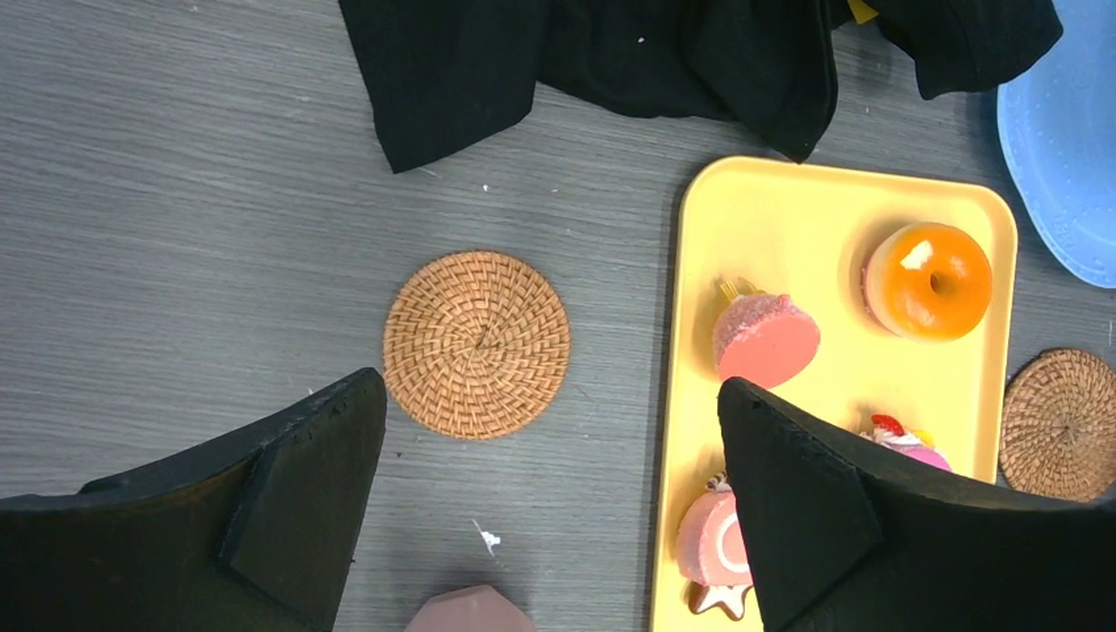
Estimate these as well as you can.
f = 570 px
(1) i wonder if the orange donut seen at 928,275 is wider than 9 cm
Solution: No
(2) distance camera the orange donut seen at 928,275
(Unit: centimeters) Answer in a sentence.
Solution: Its depth is about 31.3 cm.
